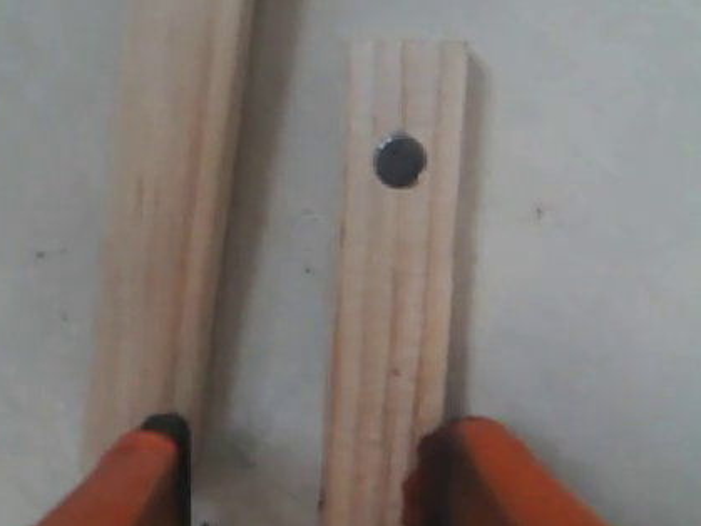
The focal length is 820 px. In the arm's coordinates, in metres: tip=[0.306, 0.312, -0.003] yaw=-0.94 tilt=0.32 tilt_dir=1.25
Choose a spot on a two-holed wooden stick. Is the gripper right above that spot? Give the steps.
Two-holed wooden stick: at (395, 309)
Spot straight below the gripper: (323, 472)
Offset right in the image ≈ 0.009 m
Offset up in the image ≈ 0.024 m
Image right, in the arm's axes = (cos(yaw), sin(yaw)) = (cos(-0.94), sin(-0.94)) = (0.590, -0.808)
Image up, in the arm's axes = (-sin(yaw), cos(yaw)) = (0.808, 0.590)
Move = offset right × image right + offset up × image up = 0.009 × (0.590, -0.808) + 0.024 × (0.808, 0.590) = (0.025, 0.007) m
Goal = tip + move = (0.306, 0.312) + (0.025, 0.007) = (0.331, 0.319) m
Length of the move = √(0.025² + 0.007²) = 0.026 m
Lined up (within 0.02 m)? 0.026 ≥ 0.02, so no
